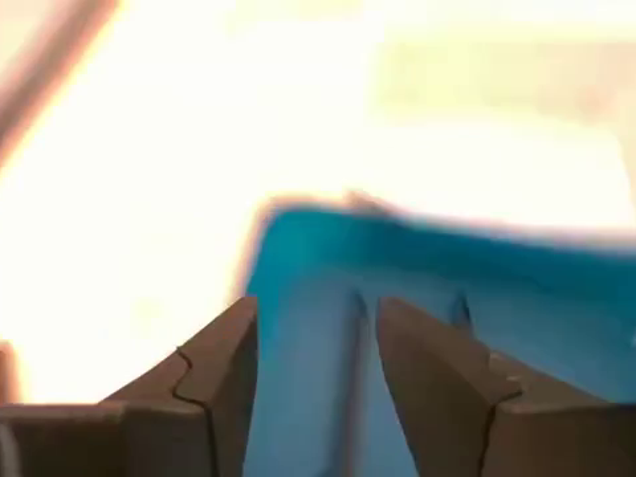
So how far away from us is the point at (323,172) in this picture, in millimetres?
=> 332 millimetres or so.
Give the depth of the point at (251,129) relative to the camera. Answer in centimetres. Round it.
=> That's 36 centimetres.
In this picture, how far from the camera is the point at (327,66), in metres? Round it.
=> Its depth is about 0.39 metres.
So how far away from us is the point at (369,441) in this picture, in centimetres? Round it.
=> Approximately 24 centimetres.
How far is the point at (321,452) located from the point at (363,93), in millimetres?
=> Around 279 millimetres.
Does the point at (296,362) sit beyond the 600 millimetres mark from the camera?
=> nope
